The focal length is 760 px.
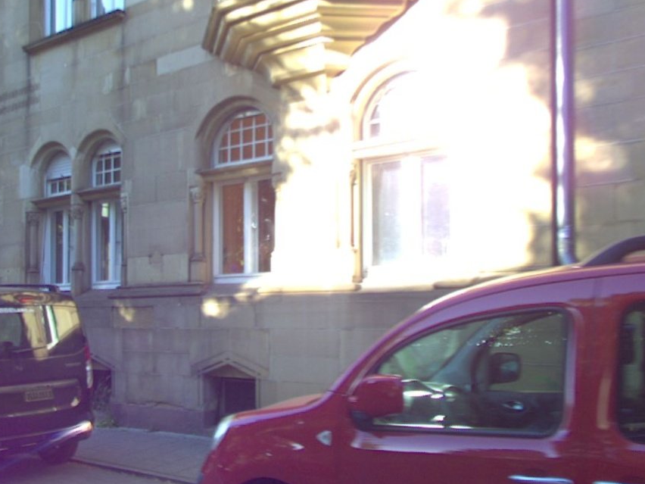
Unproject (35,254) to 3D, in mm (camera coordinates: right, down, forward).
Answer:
(-4211, 156, 10612)

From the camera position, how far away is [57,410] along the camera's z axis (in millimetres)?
6524

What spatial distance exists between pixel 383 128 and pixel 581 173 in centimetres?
198

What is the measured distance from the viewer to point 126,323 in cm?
928

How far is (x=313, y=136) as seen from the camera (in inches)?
325

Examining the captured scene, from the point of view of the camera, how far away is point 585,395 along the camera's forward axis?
325 cm

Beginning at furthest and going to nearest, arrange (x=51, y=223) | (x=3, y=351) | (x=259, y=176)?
(x=51, y=223), (x=259, y=176), (x=3, y=351)

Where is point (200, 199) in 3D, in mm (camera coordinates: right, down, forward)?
(-1469, -505, 9051)

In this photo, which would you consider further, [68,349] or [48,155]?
[48,155]

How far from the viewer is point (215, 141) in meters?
9.29

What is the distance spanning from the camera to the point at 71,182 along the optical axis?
33.3 ft

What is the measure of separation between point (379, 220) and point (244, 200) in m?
1.61

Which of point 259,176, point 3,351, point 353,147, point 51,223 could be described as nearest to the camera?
point 3,351

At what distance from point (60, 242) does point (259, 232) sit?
3.78 meters

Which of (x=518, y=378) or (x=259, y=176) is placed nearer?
(x=518, y=378)

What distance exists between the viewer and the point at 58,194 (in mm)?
10816

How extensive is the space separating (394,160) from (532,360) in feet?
16.0

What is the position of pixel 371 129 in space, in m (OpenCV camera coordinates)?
(0.47, -1.14, 8.37)

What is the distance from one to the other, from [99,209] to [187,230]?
2.07m

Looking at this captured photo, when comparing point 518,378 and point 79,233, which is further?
point 79,233

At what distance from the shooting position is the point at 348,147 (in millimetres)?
8018

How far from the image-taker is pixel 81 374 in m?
7.06

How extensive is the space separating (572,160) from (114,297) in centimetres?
547
